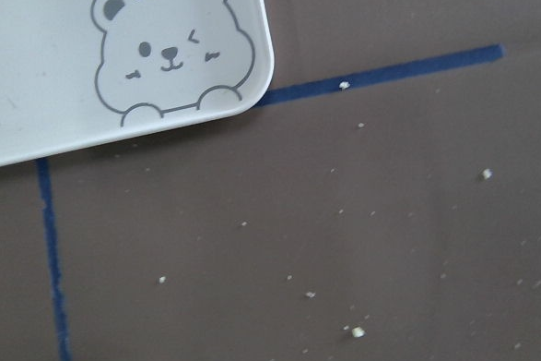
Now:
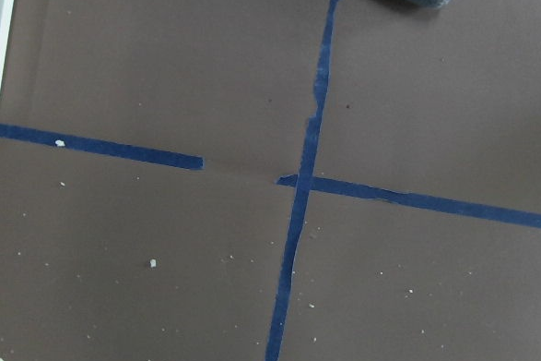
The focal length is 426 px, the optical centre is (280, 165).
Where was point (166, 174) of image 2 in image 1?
[466, 76]
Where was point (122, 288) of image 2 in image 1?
[462, 212]
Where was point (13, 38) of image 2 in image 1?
[261, 1]
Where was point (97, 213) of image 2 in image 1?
[407, 143]
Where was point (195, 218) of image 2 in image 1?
[516, 111]
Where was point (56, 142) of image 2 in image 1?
[340, 85]
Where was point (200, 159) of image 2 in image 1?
[497, 46]
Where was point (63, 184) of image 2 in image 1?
[361, 125]
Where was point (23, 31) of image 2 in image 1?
out of view
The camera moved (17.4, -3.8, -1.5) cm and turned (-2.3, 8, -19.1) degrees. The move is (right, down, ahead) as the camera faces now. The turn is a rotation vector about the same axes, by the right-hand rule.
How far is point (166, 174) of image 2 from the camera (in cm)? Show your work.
Match in image 1: (466, 76)
Lens distortion: small
Without the rotation = (466, 76) rotated by (2.3, -8, 19.1) degrees = (421, 117)
Disparity in x = 421 - 166 = 255 px
Pixels from centre = 421 - 280 = 141 px
Depth = (focal length × move right - pixels from centre × move ahead) / disparity = (426 × 17.4 - 141 × (-1.5)) / 255 = (7412.4 - (-211.5)) / 255 = 7623.9 / 255 = 29.9 cm
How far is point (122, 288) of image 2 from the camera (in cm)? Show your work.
Match in image 1: (462, 212)
Lens distortion: small
Without the rotation = (462, 212) rotated by (2.3, -8, 19.1) degrees = (374, 238)
Disparity in x = 374 - 122 = 252 px
Pixels from centre = 374 - 280 = 94 px
Depth = (focal length × move right - pixels from centre × move ahead) / disparity = (426 × 17.4 - 94 × (-1.5)) / 252 = (7412.4 - (-141)) / 252 = 7553.4 / 252 = 30.0 cm
